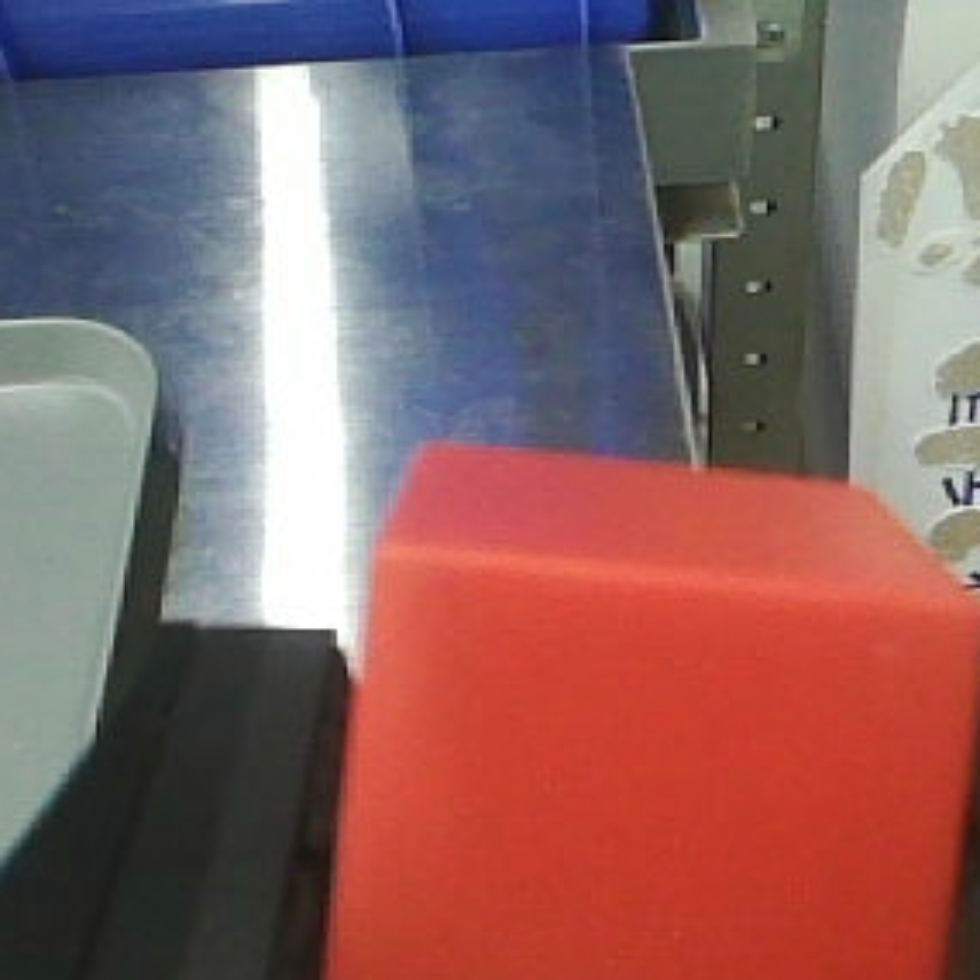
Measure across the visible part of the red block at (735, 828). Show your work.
True span ≈ 3.1 cm
Edges: (344, 789), (956, 850)
Apparent span = √((956 - 344)² + (850 - 789)²) = 615 px
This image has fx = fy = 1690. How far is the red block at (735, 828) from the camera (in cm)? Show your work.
Distance from the camera = focal length × true span / apparent span = 1690 × 3.1 / 615 = 8.5 cm
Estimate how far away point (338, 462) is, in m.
0.435
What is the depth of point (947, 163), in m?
0.889
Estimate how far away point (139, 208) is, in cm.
52.4
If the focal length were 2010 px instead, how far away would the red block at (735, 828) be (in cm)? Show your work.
Distance from the camera = focal length × true span / apparent span = 2010 × 3.1 / 615 = 10.1 cm
